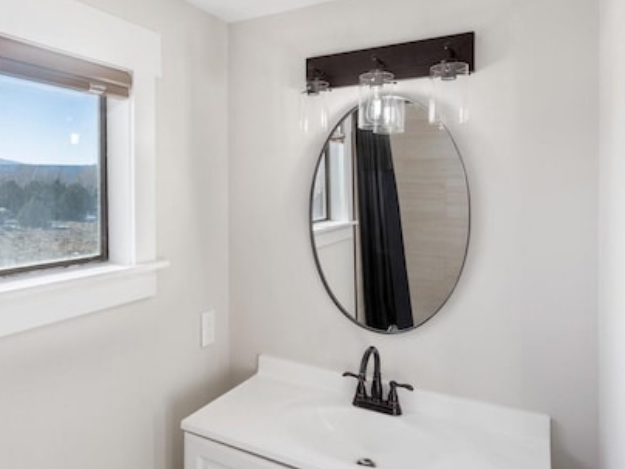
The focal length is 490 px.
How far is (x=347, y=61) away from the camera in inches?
68.8

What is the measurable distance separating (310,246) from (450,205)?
0.53 meters

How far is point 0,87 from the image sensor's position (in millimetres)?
1220

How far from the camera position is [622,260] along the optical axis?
3.48 ft

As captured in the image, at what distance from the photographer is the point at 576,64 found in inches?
58.8

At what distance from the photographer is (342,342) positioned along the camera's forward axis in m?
1.85

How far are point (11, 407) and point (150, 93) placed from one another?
102cm

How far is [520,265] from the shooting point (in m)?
1.60

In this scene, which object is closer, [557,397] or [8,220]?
[8,220]

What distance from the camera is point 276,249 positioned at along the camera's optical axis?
76.8 inches

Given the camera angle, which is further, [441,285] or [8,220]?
[441,285]

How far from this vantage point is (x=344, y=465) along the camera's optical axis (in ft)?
4.52

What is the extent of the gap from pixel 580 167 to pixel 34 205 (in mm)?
1568

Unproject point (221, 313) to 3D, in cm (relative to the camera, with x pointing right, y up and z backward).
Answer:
(-38, -32, -202)

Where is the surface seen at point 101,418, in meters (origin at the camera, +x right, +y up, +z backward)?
(-0.64, -0.56, -1.45)

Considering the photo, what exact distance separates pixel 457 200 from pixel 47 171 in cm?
127

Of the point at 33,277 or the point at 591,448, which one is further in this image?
the point at 591,448

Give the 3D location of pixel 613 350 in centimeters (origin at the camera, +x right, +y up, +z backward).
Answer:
(67, -26, -122)

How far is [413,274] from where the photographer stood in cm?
171

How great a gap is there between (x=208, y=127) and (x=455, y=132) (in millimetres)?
900

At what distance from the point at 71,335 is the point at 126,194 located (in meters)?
0.47
